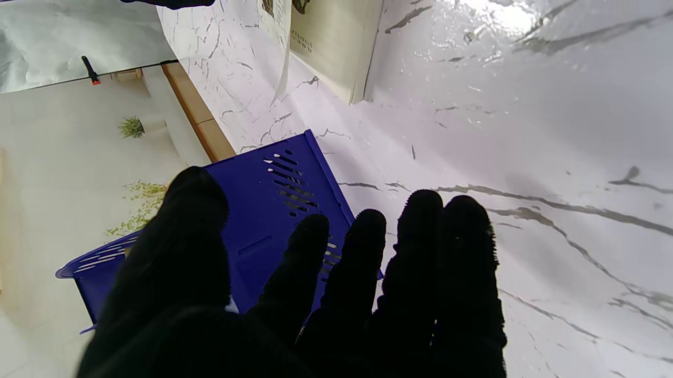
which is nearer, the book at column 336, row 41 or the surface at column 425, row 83 surface at column 425, row 83
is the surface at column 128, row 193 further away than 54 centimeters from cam yep
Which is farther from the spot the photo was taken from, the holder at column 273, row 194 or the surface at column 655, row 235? holder at column 273, row 194
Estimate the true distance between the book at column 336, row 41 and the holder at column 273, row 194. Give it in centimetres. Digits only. 13.2
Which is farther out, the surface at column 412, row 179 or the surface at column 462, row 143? surface at column 412, row 179
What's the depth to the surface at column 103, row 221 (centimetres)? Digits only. 67.5
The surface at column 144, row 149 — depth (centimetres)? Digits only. 82.7
